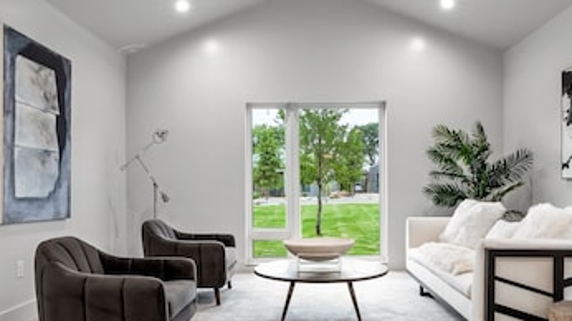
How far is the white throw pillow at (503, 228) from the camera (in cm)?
420.7
